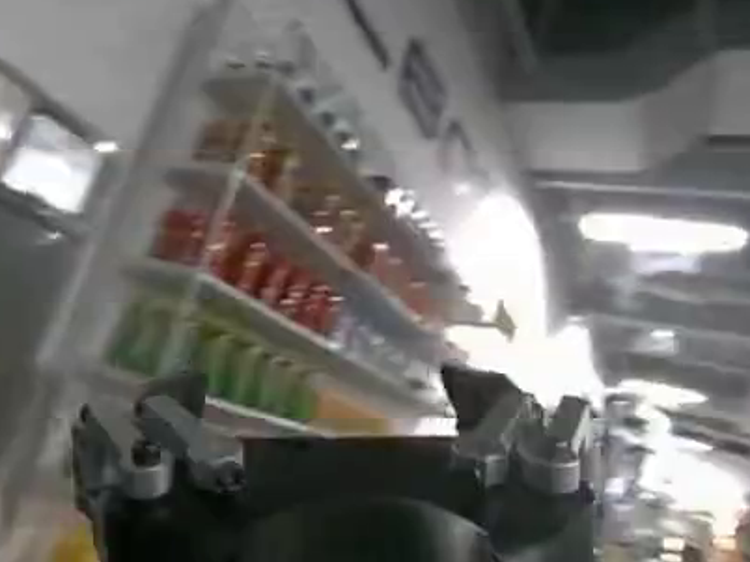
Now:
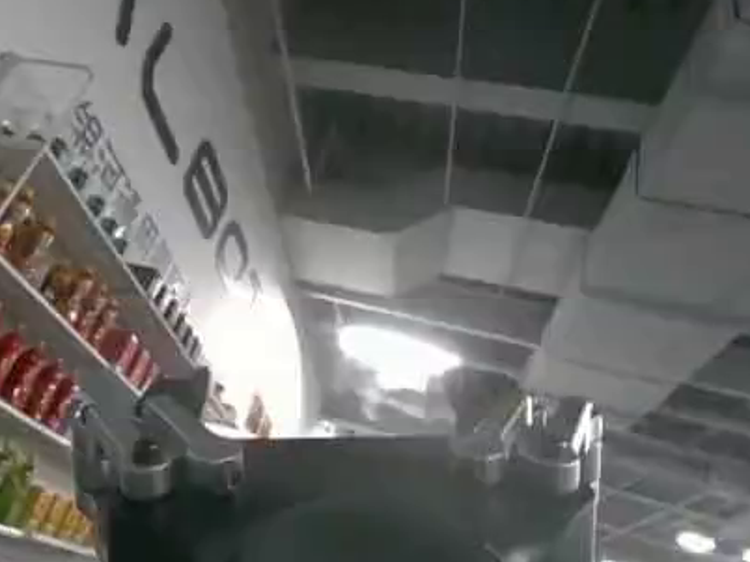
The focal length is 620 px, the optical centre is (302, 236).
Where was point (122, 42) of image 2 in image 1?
out of view
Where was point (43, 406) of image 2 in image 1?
[312, 316]
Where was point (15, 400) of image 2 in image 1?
[289, 313]
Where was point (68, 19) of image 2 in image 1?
out of view
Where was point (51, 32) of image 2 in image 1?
out of view
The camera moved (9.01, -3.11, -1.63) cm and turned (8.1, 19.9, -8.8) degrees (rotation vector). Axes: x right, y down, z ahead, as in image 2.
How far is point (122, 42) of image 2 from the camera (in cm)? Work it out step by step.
Match in image 1: out of view, so can't triangulate
Depth ≈ 272.4 cm
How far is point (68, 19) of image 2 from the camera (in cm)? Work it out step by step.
Match in image 1: out of view, so can't triangulate
Depth ≈ 234.3 cm
